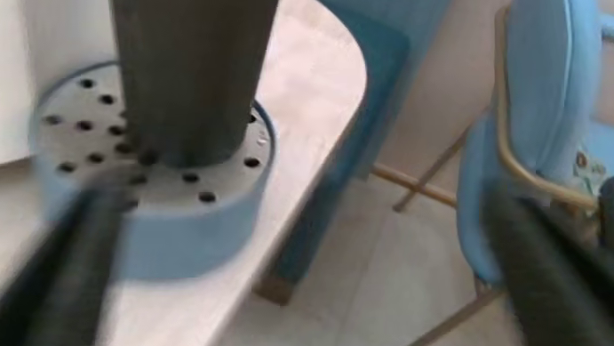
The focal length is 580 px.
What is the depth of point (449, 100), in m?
1.33
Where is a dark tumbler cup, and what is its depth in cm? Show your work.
Pixel: (205, 18)
Edges: (115, 23), (272, 23)
Size in the image = 272 − 115 = 157 px
Real size ≈ 6.4 cm
Distance = focal length × real size ÷ size in the image = 580 × 6.4 ÷ 157 = 23.6 cm
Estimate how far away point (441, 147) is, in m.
1.41
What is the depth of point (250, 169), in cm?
30.0
